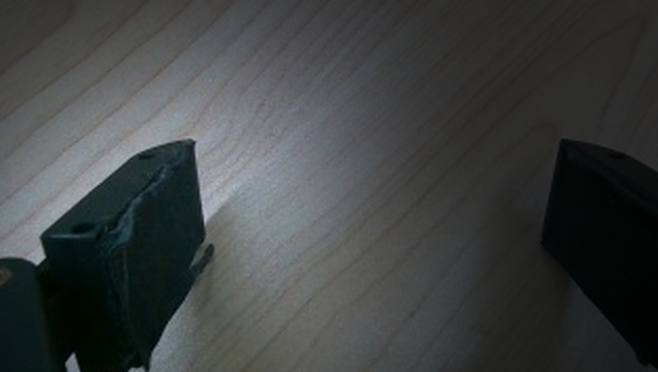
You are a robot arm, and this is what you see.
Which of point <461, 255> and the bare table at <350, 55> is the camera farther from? the bare table at <350, 55>
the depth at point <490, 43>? 12.3 centimetres
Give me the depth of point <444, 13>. 12.8 centimetres
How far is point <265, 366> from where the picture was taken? 9.1 centimetres
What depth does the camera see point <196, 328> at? 9.4 centimetres
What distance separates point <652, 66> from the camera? 11.9 centimetres
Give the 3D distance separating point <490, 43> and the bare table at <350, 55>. 3.9 centimetres
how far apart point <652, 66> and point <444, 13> 5.7 centimetres
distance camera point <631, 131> 11.1 centimetres
